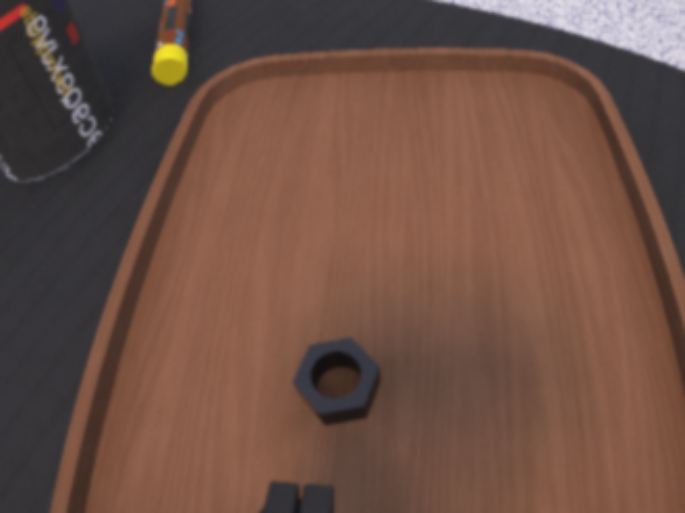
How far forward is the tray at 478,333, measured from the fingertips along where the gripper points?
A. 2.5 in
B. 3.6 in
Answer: A
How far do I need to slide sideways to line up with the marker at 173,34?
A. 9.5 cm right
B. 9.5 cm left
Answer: B
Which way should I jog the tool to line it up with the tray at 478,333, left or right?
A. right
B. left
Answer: A
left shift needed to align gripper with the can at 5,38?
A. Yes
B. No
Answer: A
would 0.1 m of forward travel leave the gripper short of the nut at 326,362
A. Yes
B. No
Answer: B
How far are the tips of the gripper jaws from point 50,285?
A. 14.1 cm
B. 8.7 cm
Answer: A
